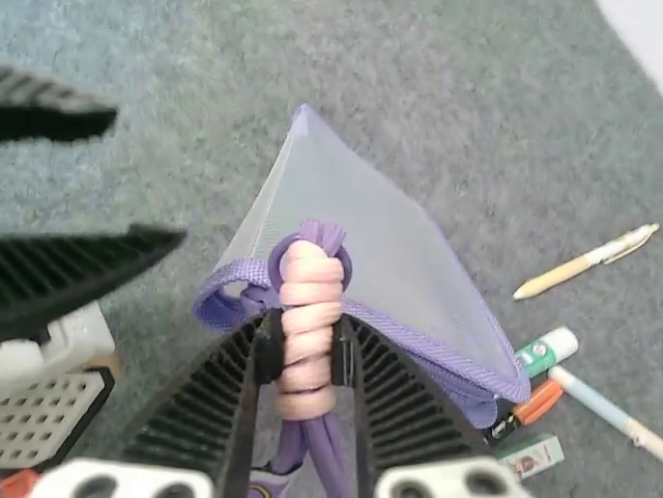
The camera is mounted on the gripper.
A string stretched from the spot at (4,111) to the spot at (42,85) would measure 1.3 cm.
A string stretched from the spot at (136,429) to the spot at (185,58) would measure 33.7 cm.
A string stretched from the spot at (34,33) to the spot at (555,79) would measure 41.8 cm.
The distance between the camera and the spot at (42,85) comes out to 12.0 cm.
The camera is separated from the spot at (185,58) by 35.6 cm.
